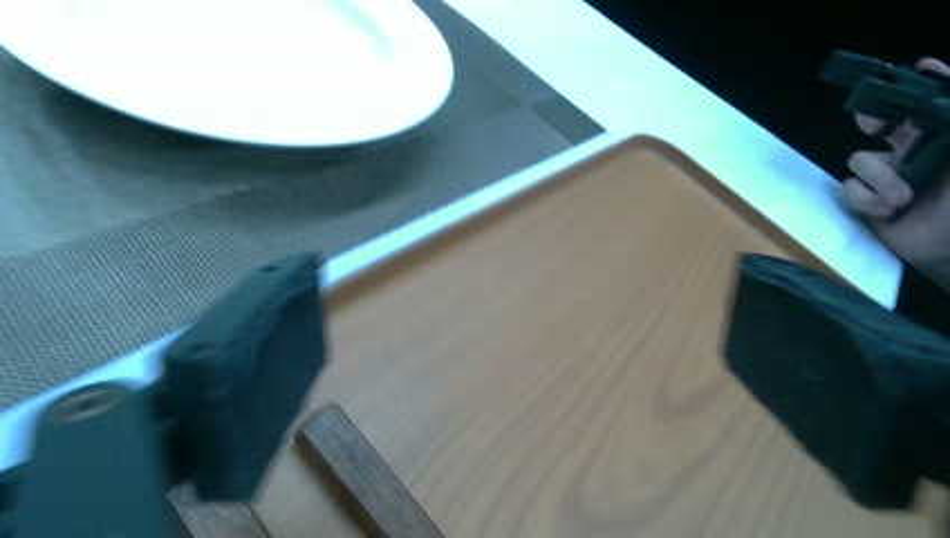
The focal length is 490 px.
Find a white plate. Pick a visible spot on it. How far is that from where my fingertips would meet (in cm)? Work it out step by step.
Where the fingertips would meet: at (518, 277), depth: about 11.2 cm
White plate: at (263, 72), depth: about 25.9 cm
Forward = object depth - fingertip depth = 25.9 - 11.2 = 14.7 cm
Right of the fingertips: about -12.3 cm
Down from the fingertips: about -10.7 cm
Distance = sqrt(forward^2 + right^2 + down^2) = sqrt(14.7^2 + (-12.3)^2 + (-10.7)^2) = 22.0 cm
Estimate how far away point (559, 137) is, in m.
0.345
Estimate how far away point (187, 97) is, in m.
0.192
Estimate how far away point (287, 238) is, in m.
0.205
